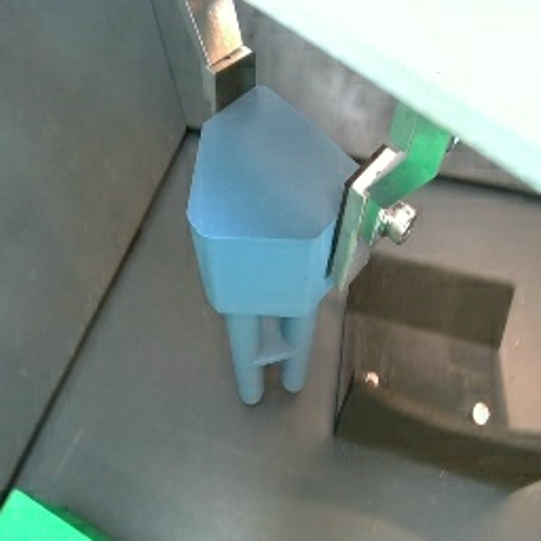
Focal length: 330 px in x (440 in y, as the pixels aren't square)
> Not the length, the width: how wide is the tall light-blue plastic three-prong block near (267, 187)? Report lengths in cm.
Just about 5.9cm.
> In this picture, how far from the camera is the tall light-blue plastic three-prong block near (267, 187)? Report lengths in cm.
14.9cm from the camera.
